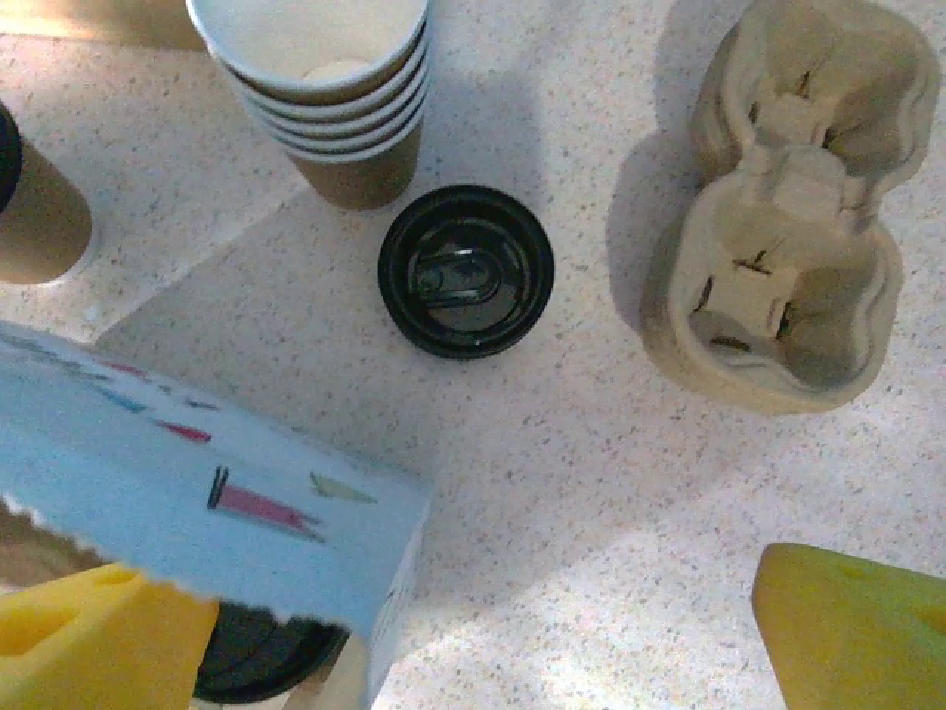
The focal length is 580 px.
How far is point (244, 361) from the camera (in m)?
0.325
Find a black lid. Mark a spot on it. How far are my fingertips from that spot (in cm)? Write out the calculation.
Where the fingertips would meet: pixel (483, 576), depth: about 9.3 cm
Black lid: pixel (464, 265), depth: about 31.3 cm
Ahead = object depth - fingertip depth = 31.3 - 9.3 = 22.0 cm
Right of the fingertips: about -0.7 cm
Down from the fingertips: about -8.6 cm
Distance = sqrt(ahead^2 + right^2 + down^2) = sqrt(22.0^2 + (-0.7)^2 + (-8.6)^2) = 23.6 cm
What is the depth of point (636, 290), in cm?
34.3
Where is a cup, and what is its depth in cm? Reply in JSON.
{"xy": [45, 210], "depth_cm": 27.7}
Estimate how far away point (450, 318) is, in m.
0.311
